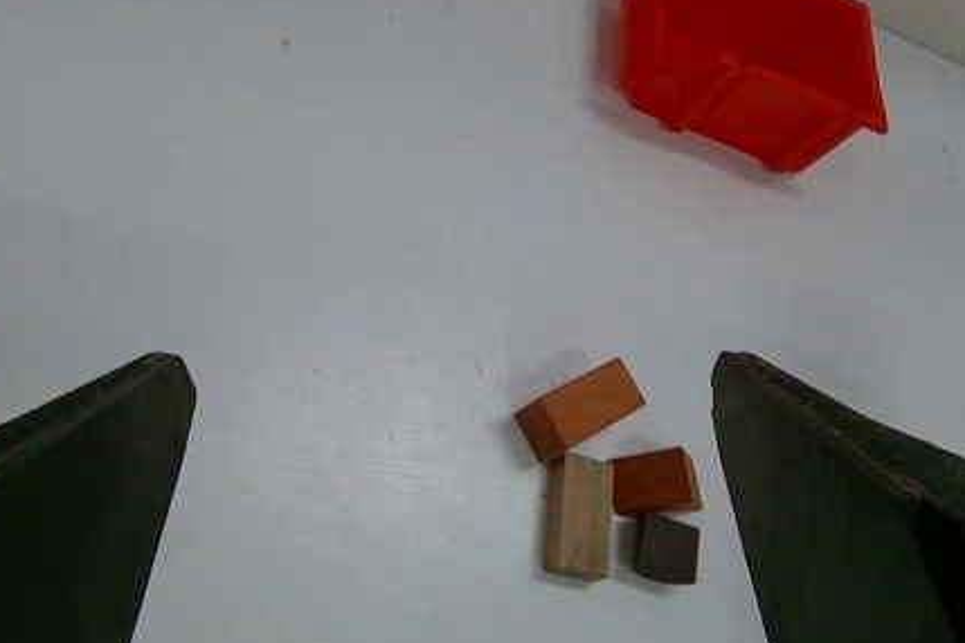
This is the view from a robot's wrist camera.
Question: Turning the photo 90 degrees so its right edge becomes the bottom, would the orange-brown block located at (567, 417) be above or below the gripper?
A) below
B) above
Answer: A

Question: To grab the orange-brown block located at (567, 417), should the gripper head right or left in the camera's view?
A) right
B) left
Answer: A

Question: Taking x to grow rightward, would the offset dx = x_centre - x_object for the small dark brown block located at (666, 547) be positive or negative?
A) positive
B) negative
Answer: B

